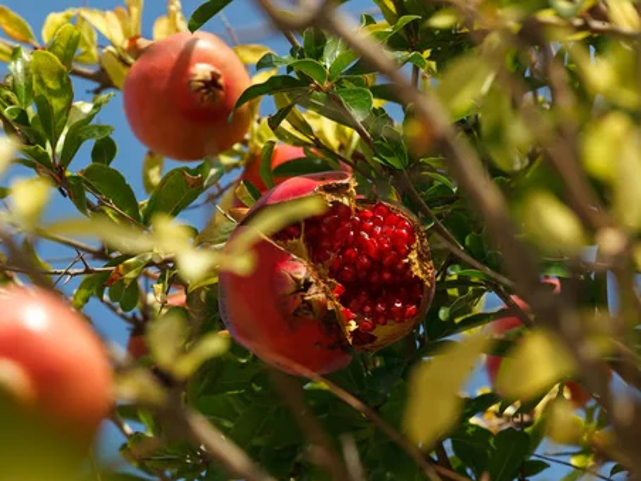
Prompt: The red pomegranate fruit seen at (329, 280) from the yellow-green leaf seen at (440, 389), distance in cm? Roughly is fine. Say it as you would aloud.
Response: Twenty-four centimetres.

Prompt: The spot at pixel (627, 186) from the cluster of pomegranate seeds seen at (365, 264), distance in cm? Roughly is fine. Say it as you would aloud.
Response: Twenty-six centimetres.

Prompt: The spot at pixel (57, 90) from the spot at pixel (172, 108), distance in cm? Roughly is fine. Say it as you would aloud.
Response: Twelve centimetres.

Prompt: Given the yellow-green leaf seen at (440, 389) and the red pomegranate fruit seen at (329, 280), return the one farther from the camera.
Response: The red pomegranate fruit.

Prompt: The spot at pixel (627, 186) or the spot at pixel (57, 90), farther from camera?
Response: The spot at pixel (57, 90).

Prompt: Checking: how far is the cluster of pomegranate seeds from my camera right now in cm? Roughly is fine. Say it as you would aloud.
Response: Seventy-two centimetres.

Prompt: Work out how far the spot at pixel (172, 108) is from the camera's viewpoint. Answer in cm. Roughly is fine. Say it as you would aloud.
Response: Eighty-nine centimetres.

